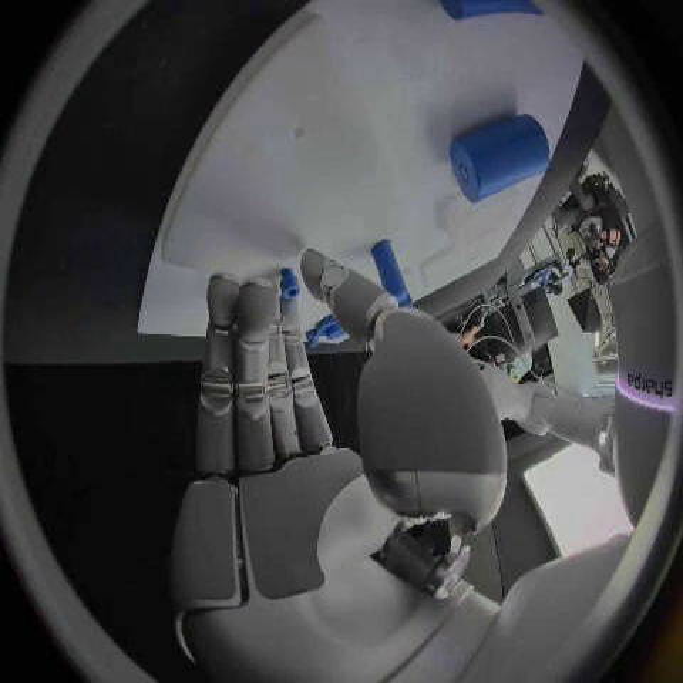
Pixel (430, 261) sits 21.0 centimeters from the camera.
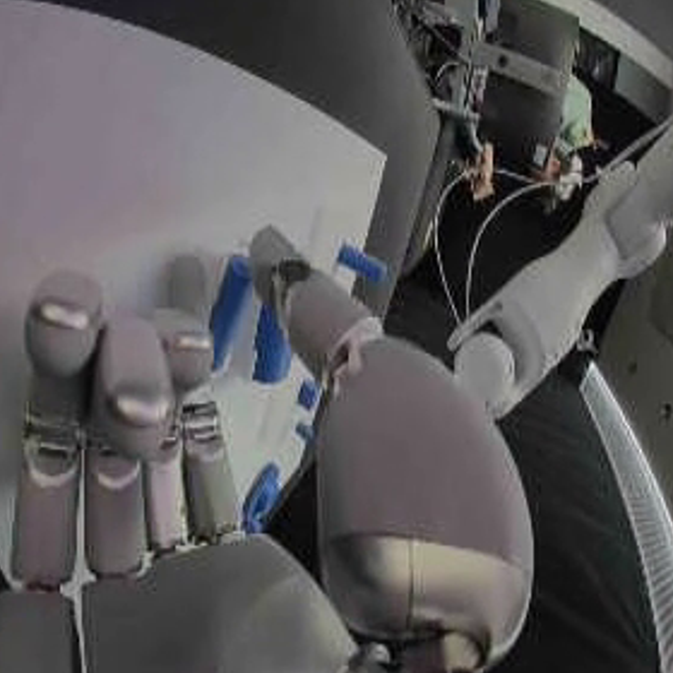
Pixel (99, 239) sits 8.7 centimeters from the camera.
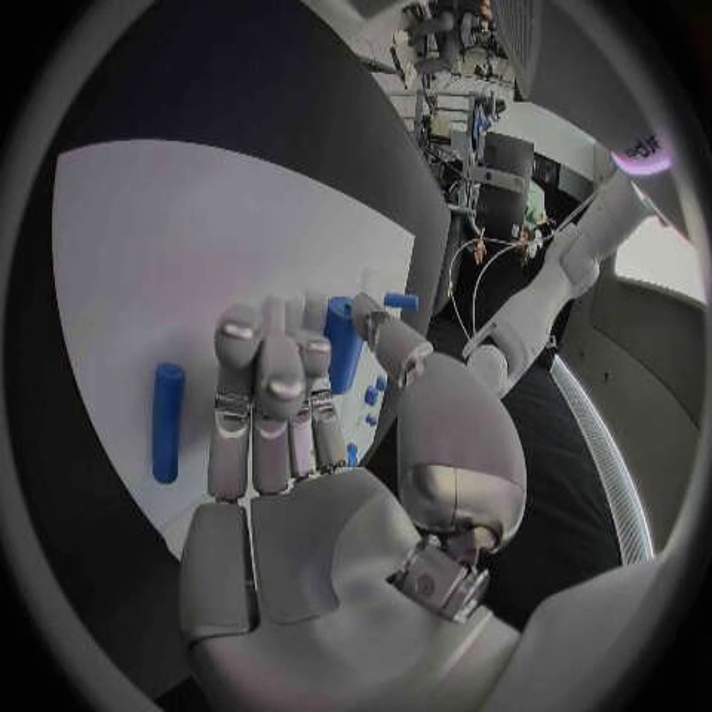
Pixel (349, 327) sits 14.6 centimeters from the camera.
